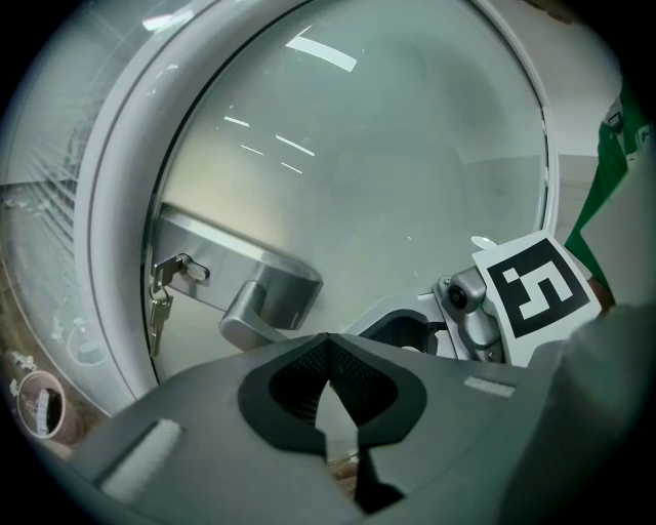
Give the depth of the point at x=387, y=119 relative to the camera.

12 centimetres

